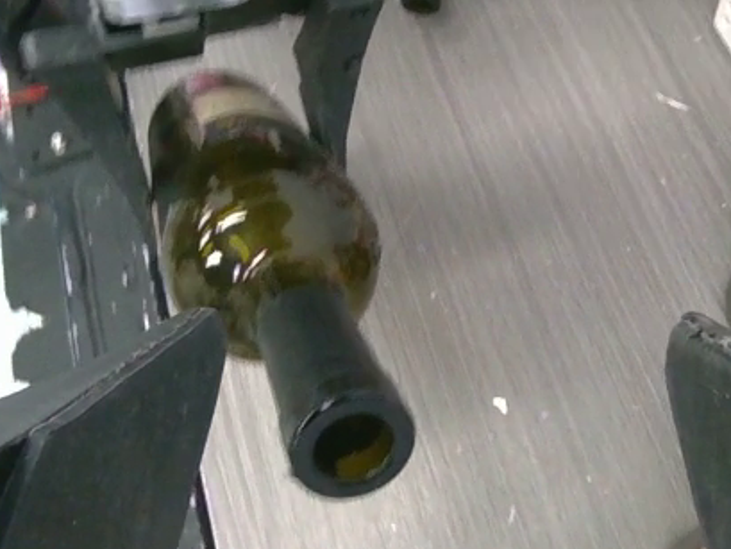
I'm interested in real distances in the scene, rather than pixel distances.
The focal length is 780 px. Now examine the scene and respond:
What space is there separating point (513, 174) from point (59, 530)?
45.9cm

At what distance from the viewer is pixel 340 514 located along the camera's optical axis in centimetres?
47.9

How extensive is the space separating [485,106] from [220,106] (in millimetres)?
291

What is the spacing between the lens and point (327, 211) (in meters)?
0.253

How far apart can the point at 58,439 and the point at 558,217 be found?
44.8 cm

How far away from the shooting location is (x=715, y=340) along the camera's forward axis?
120mm

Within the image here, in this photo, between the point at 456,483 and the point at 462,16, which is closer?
the point at 456,483

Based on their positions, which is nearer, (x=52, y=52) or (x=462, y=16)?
(x=52, y=52)

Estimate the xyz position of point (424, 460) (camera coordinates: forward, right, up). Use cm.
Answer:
(47.8, 3.8, -11.3)

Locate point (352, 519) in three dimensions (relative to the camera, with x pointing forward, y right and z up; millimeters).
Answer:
(477, -6, -147)

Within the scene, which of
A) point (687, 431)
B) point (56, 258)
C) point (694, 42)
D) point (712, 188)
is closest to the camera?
point (687, 431)

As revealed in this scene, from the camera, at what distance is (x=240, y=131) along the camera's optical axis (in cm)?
27.9

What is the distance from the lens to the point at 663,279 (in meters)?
0.480

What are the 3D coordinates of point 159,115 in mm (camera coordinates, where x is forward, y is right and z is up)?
(313, -80, 63)

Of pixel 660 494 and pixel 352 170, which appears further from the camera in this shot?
pixel 352 170

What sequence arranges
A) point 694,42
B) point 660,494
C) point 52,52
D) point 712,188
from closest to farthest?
1. point 52,52
2. point 660,494
3. point 712,188
4. point 694,42

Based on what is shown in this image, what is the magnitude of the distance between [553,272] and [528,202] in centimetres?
5.2

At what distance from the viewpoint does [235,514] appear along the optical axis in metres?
0.492

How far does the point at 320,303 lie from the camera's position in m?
0.218

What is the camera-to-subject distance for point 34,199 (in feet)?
1.924

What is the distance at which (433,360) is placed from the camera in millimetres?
496

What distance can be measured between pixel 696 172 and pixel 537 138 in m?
0.110

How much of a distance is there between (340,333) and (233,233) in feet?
0.200
